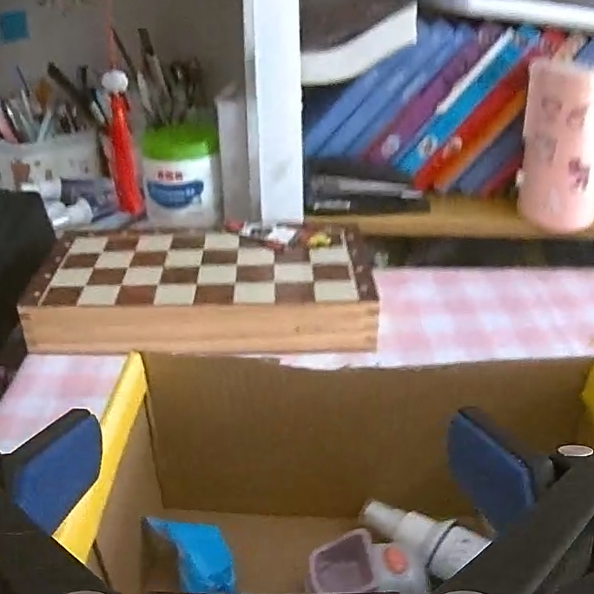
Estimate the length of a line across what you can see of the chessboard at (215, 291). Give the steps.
True size ~ 28.1 cm
Opposite edges: (23, 295), (375, 289)
Size in pixels = sqrt((375 - 23)**2 + (295 - 289)**2) = 352 px
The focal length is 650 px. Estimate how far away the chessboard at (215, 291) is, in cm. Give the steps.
Distance from the camera = focal length * true size / size in pixels = 650 * 28.1 / 352 = 51.9 cm
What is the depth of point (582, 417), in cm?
29.8
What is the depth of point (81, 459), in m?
0.123
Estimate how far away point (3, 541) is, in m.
0.071
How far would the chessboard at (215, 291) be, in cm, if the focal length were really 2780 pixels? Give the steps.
Distance from the camera = focal length * true size / size in pixels = 2780 * 28.1 / 352 = 221.9 cm
